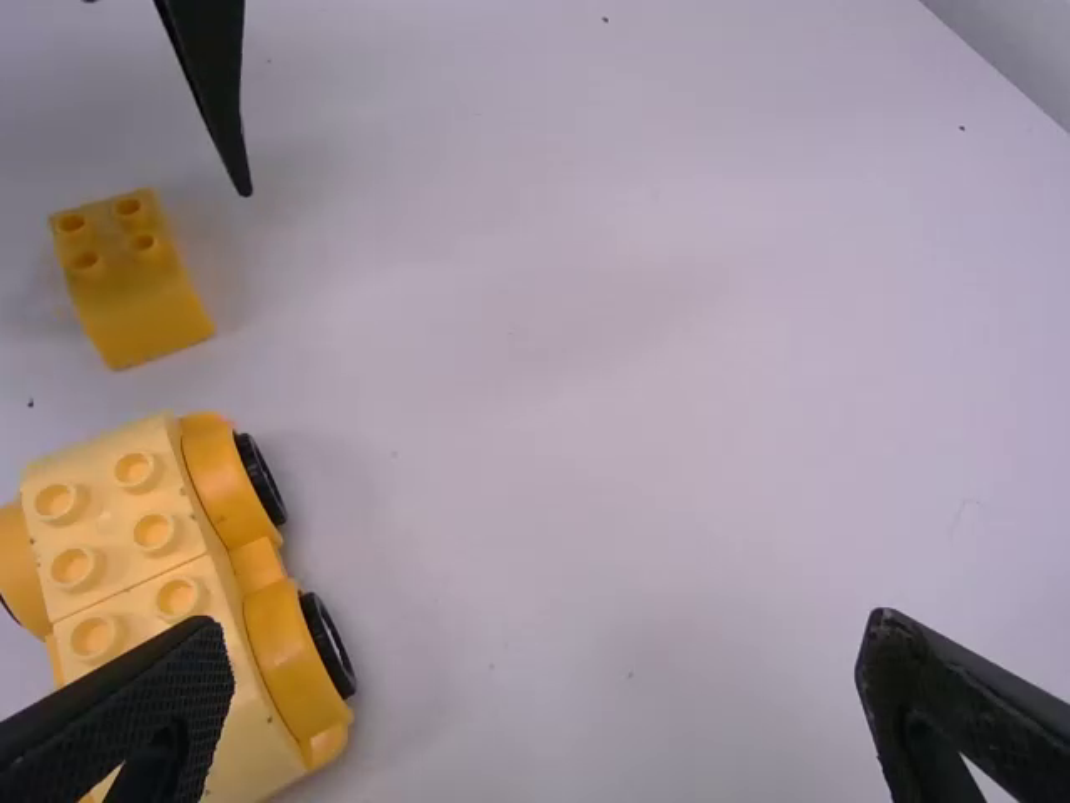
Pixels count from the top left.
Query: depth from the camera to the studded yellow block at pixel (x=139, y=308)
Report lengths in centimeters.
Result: 19.3
